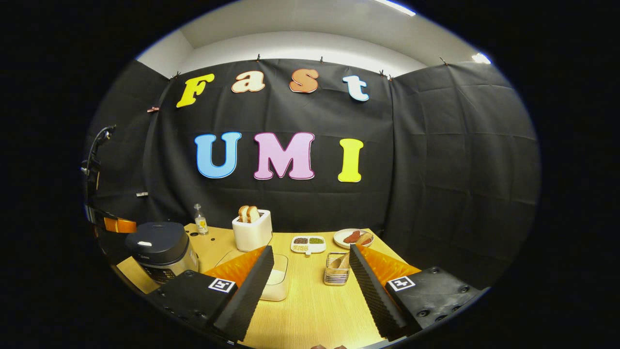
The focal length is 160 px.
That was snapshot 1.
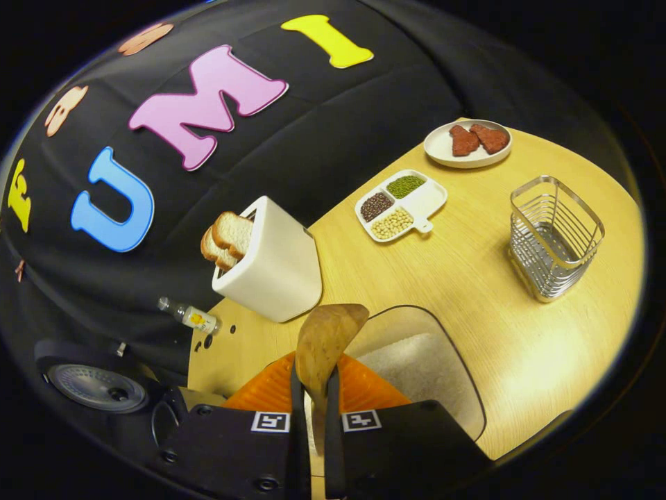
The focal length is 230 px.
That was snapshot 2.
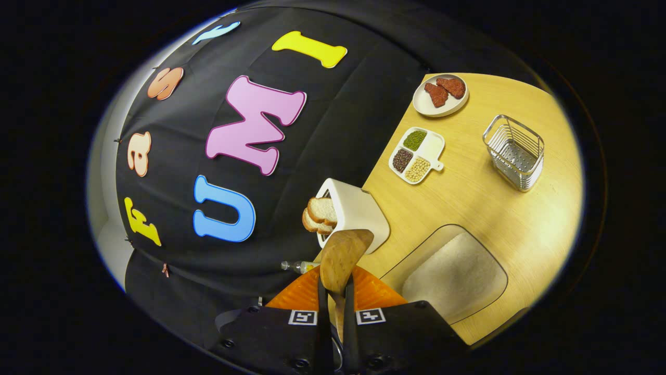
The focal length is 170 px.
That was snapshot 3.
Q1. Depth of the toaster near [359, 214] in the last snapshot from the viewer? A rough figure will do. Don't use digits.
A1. thirty-eight centimetres

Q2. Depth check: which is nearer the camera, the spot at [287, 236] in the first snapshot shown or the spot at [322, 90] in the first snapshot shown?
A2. the spot at [287, 236] in the first snapshot shown

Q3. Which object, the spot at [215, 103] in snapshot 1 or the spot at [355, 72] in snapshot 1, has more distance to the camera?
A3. the spot at [355, 72] in snapshot 1

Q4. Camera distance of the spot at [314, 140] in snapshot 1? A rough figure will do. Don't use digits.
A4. ninety-four centimetres

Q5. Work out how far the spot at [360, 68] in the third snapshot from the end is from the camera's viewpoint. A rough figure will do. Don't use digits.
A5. one hundred four centimetres

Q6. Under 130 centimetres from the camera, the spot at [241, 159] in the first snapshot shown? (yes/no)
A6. yes

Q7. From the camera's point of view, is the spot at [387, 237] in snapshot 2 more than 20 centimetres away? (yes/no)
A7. yes

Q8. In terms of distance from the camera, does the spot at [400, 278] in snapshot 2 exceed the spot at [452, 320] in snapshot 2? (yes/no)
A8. yes

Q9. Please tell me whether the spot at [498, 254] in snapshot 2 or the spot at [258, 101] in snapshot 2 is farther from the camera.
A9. the spot at [258, 101] in snapshot 2

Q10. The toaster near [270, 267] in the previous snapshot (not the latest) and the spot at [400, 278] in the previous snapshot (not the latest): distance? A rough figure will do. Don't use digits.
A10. nineteen centimetres

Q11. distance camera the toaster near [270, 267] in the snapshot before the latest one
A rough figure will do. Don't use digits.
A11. thirty-one centimetres

